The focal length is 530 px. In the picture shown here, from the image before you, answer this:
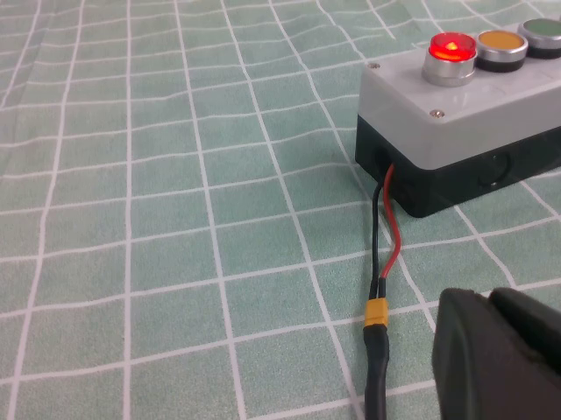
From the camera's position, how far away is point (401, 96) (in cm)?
28.1

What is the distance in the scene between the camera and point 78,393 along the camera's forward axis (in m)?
0.235

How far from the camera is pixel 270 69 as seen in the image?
1.450ft

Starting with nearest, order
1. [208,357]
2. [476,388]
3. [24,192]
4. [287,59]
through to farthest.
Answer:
[476,388]
[208,357]
[24,192]
[287,59]

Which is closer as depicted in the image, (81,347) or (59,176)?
(81,347)

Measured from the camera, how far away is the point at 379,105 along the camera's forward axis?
0.298 m

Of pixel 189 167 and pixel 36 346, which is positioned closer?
pixel 36 346

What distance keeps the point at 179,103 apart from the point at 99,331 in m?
0.208

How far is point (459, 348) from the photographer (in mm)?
97

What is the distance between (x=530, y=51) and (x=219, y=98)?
0.715 ft

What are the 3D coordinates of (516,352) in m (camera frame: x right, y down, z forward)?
(0.040, 0.022, 0.088)

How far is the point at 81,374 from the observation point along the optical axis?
241 millimetres

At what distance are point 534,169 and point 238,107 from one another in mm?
207

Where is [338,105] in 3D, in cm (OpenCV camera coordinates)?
(4.8, -8.3, 39.7)

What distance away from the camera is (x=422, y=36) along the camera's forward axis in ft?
1.556

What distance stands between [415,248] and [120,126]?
0.756 feet

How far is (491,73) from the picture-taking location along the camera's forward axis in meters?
0.292

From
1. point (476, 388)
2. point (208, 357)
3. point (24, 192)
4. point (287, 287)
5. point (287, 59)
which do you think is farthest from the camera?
point (287, 59)

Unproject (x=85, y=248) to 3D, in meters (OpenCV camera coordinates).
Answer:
(-0.106, 0.018, 0.300)

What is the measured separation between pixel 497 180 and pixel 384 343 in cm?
13.7

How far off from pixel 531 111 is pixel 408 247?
0.320ft

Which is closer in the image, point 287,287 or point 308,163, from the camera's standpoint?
point 287,287

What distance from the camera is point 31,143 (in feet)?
1.237
